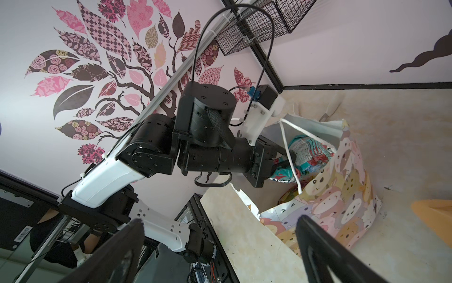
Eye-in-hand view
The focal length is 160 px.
Give me the side offset to the teal snack packet seen at <308, 151>, measured from the fingertips.
6.1 in to the right.

Given the gripper's current pointing direction, how far ahead of the fingertips is the teal snack packet seen at <308, 151>?
6.5 in.

